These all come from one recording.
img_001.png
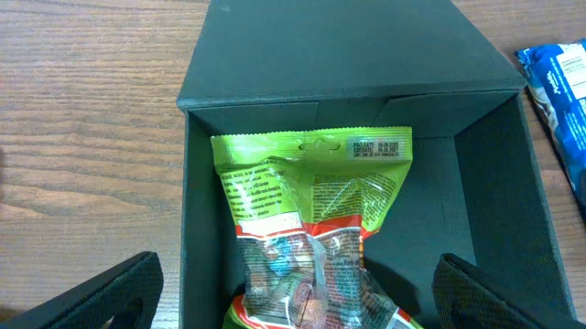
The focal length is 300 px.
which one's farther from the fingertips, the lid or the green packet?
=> The lid
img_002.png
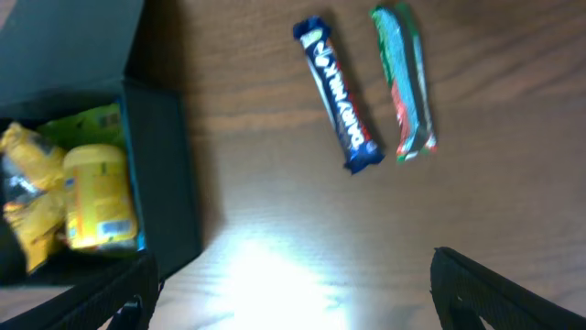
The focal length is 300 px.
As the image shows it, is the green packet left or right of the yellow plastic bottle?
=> Right
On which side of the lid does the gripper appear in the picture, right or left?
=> Right
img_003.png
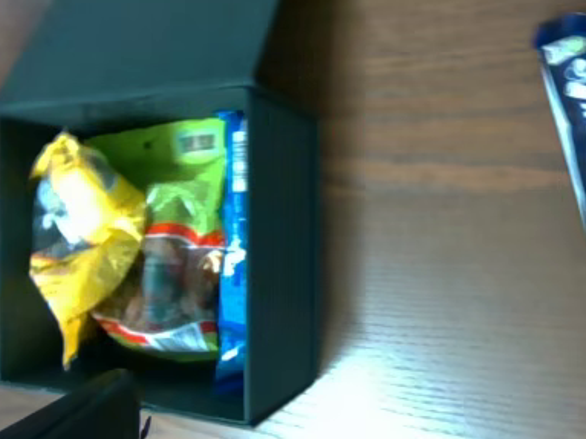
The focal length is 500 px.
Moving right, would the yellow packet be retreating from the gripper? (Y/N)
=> N
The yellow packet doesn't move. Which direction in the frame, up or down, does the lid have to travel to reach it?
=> Down
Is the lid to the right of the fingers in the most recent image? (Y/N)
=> N
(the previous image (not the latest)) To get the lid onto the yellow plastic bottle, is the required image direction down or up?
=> Down
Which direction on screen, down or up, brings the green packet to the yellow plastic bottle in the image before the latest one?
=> Down
